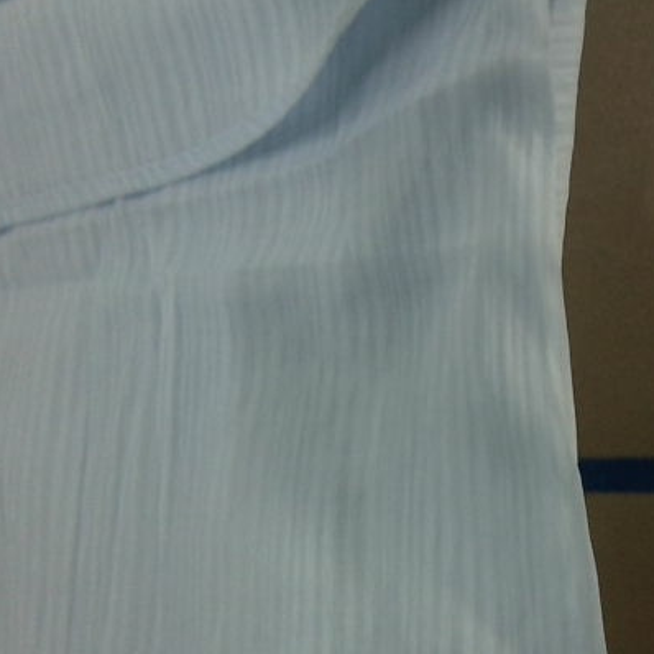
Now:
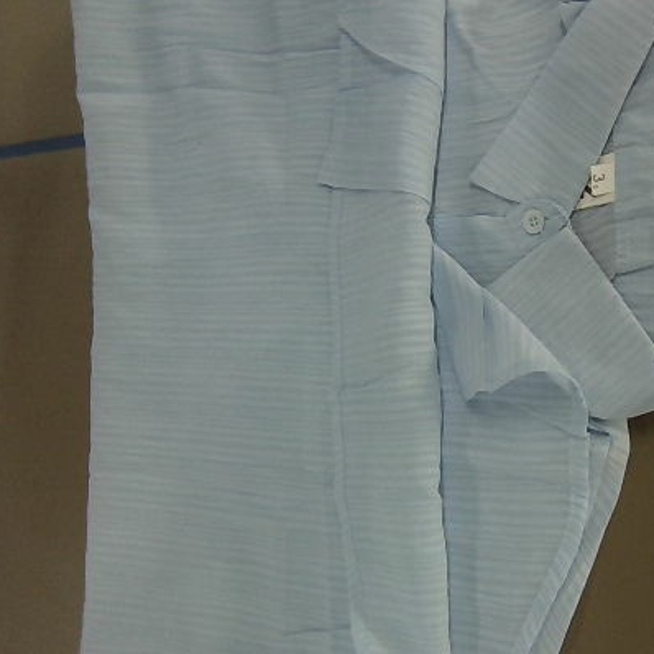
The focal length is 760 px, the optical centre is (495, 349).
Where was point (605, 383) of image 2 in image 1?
out of view
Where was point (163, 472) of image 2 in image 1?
out of view
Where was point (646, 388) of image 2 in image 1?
out of view
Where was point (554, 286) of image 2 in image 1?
out of view
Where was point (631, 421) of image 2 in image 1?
out of view
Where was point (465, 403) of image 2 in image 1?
out of view
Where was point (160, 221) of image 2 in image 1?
out of view
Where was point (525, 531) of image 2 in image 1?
out of view
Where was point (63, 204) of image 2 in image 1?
out of view
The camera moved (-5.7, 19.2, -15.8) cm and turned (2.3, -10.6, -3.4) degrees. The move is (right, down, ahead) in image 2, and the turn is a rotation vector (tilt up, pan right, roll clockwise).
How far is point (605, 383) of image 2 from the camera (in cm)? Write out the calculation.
In image 1: out of view, so can't triangulate
Depth by eye ≈ 36.0 cm
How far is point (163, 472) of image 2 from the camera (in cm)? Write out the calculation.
In image 1: out of view, so can't triangulate
Depth by eye ≈ 46.5 cm
